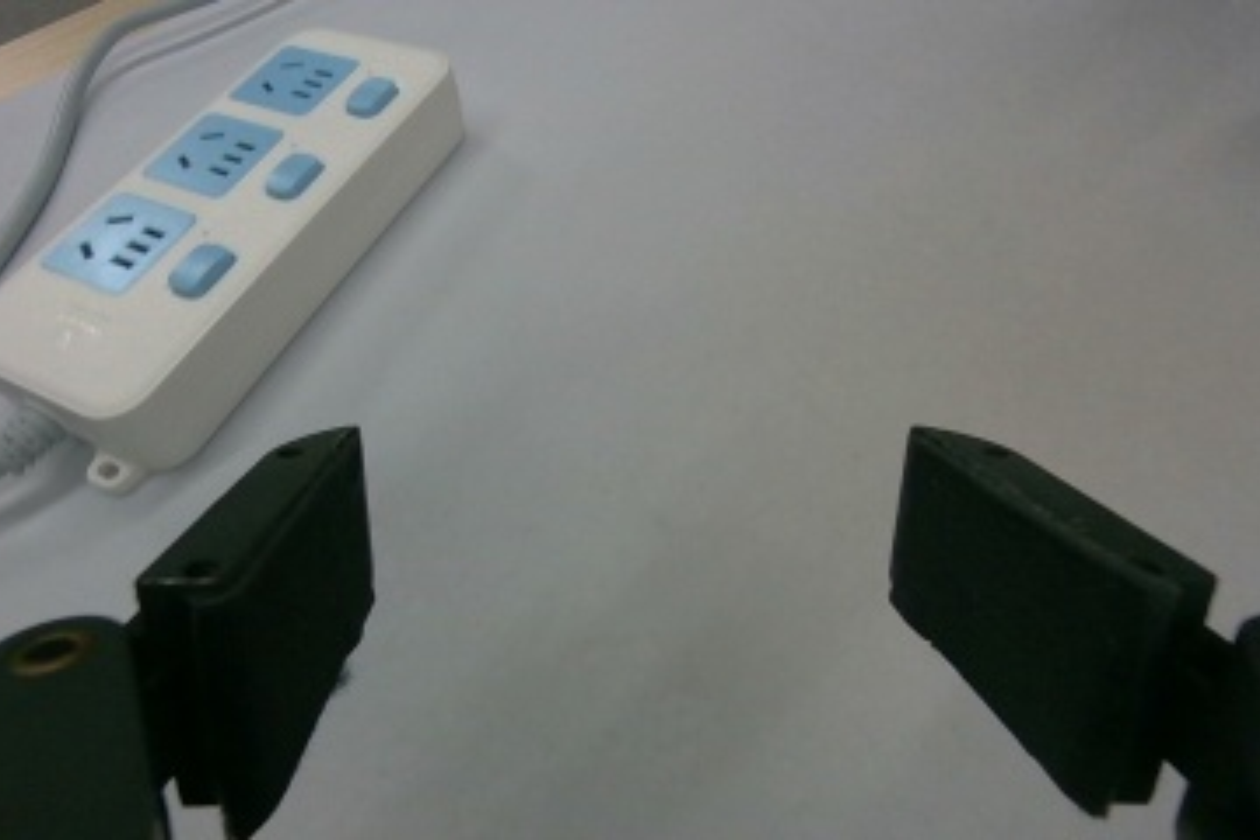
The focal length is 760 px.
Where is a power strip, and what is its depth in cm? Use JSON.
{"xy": [138, 323], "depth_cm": 20.2}
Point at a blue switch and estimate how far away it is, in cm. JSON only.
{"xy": [204, 264], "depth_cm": 20.9}
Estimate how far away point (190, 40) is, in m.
0.340
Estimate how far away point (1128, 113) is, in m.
0.268
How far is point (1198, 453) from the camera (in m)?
0.191
